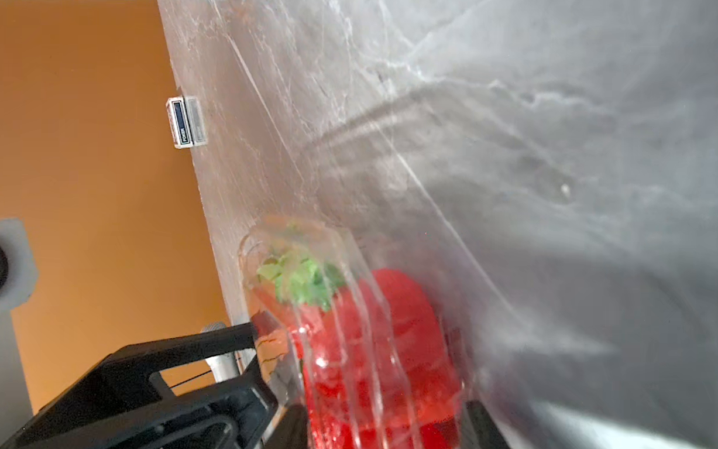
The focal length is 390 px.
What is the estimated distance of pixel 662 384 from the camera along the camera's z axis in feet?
0.206

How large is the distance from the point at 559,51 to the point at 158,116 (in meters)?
0.715

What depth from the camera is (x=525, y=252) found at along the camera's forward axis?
0.082 m

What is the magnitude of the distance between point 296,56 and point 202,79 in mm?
275

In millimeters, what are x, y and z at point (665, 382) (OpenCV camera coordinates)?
(50, 24, 62)

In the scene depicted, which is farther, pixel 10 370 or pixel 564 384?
pixel 10 370

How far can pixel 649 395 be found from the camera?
65mm

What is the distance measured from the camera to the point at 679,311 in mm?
58

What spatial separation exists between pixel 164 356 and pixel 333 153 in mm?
121

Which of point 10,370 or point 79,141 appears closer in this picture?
point 10,370

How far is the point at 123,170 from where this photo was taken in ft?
2.123

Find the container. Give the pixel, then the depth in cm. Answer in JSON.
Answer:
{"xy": [370, 380], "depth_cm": 10.8}

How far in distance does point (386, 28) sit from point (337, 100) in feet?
0.134

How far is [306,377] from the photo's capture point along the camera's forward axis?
11.9cm

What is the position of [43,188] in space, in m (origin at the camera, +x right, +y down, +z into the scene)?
(-0.459, -0.051, 0.607)

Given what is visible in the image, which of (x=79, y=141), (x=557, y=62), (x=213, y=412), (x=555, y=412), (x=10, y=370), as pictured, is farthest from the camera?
(x=79, y=141)

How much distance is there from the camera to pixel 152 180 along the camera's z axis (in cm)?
66.4

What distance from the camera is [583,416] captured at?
0.258 ft
